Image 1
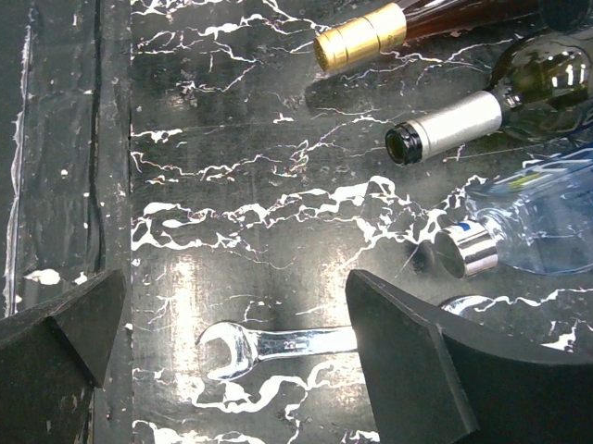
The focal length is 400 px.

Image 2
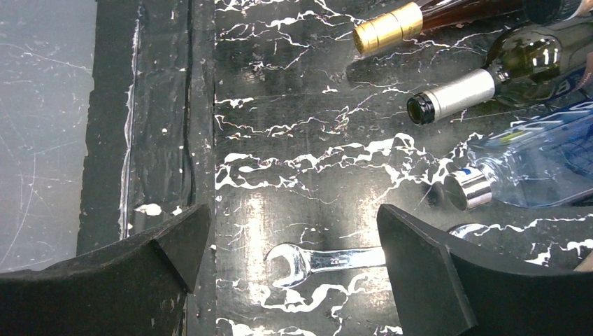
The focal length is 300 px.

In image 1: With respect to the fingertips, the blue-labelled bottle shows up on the right side of the frame.
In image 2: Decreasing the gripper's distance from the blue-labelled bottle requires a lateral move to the right.
